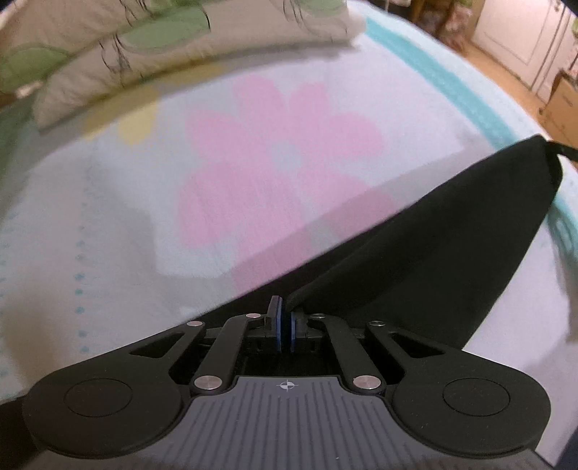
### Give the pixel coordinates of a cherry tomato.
This photo doesn't show any cherry tomato.

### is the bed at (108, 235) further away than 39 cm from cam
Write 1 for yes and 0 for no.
0

